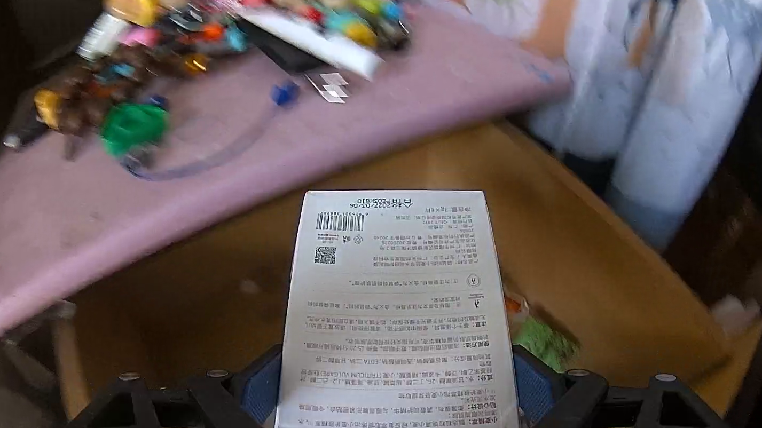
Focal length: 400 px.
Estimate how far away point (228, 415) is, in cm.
7.4
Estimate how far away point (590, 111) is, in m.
0.340
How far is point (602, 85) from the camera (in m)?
0.317
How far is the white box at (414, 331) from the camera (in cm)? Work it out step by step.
Physical span ≈ 7.3 cm
Endpoints: (284, 332), (508, 331)
Span in pixels = √((508 − 284)² + (332 − 331)²) = 224 px
Depth = focal length × physical span / span in pixels = 400 × 7.3 / 224 = 13.0 cm
